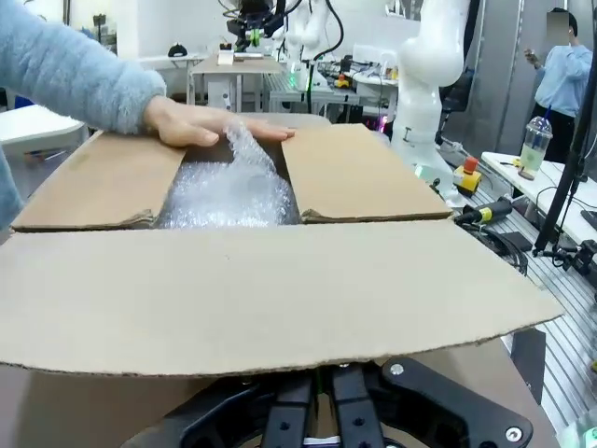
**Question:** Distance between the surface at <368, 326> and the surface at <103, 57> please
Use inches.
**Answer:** It comes to 16.7 inches.

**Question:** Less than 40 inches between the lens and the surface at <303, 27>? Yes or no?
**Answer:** no

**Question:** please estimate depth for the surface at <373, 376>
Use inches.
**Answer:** That's 4.0 inches.

